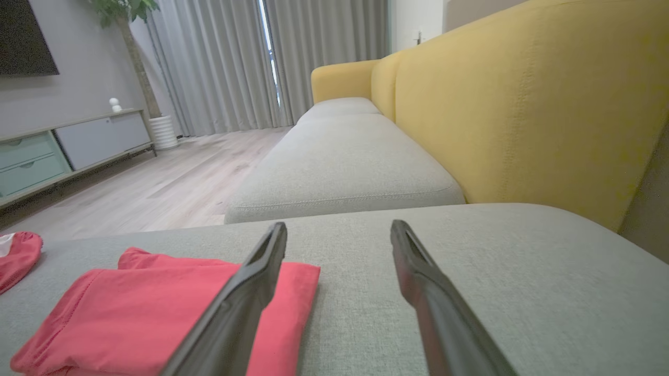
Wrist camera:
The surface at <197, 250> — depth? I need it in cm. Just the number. 34.6
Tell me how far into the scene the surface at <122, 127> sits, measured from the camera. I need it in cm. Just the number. 228.8
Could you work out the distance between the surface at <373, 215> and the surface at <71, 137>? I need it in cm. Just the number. 252.5
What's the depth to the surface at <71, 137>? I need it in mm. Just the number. 1823
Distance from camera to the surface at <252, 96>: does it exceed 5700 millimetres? no
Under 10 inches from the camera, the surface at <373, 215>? no
